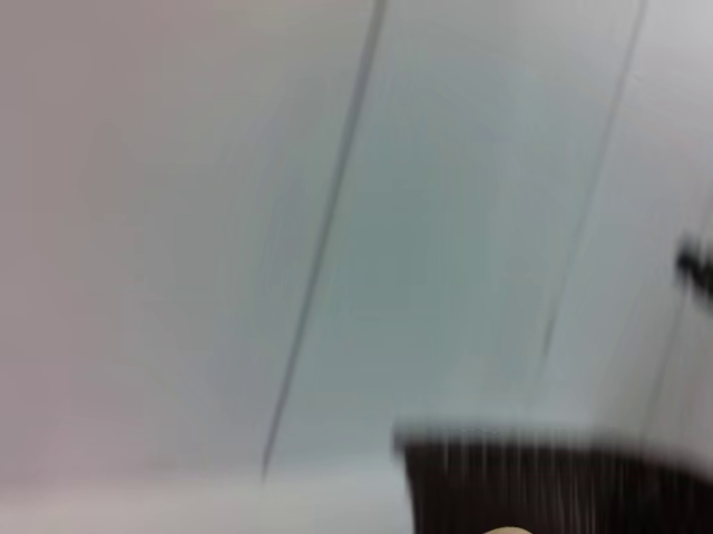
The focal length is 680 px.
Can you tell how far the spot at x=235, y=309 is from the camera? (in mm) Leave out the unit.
544
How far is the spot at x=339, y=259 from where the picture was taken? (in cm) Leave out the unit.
58.6
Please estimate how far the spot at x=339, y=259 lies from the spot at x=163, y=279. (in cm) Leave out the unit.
15.4
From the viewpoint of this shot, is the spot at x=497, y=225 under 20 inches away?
nope
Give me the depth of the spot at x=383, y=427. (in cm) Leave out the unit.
67.9
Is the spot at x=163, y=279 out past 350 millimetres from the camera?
yep
